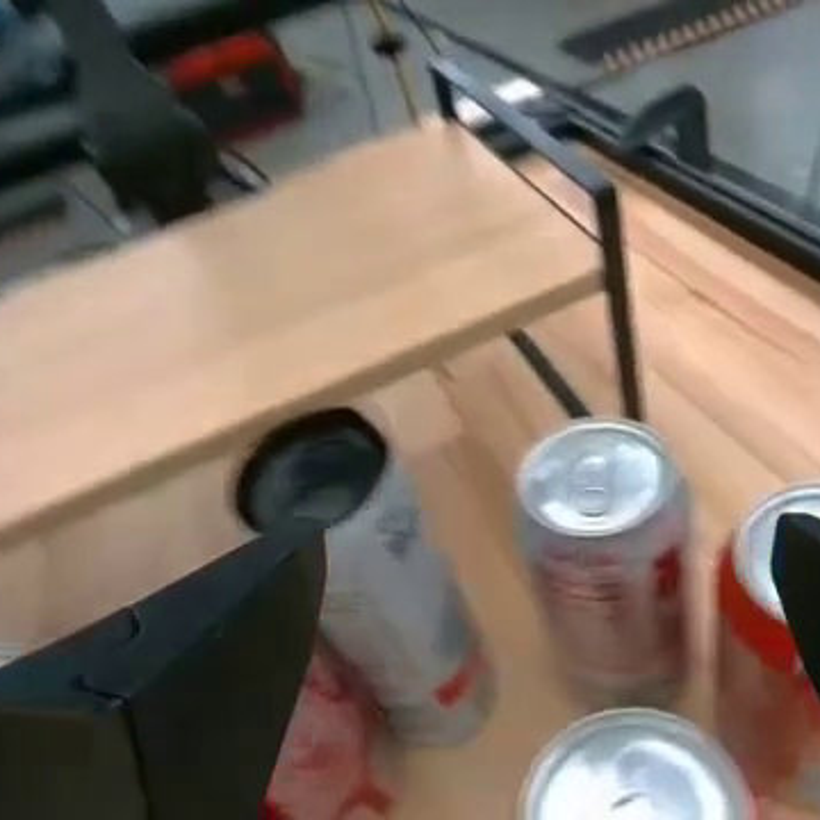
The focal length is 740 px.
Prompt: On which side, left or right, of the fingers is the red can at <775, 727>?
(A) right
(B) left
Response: A

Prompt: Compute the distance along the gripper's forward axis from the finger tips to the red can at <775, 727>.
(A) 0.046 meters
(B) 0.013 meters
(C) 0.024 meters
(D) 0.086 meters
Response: D

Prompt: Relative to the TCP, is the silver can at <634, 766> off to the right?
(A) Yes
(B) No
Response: A

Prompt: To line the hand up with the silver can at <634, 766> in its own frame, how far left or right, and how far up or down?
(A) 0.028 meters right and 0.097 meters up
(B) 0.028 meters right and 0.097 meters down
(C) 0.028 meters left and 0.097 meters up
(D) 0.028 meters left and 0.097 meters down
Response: B

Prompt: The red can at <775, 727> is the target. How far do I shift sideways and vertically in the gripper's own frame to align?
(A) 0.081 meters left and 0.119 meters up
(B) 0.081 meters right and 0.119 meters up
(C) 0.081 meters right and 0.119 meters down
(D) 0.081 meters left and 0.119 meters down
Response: C

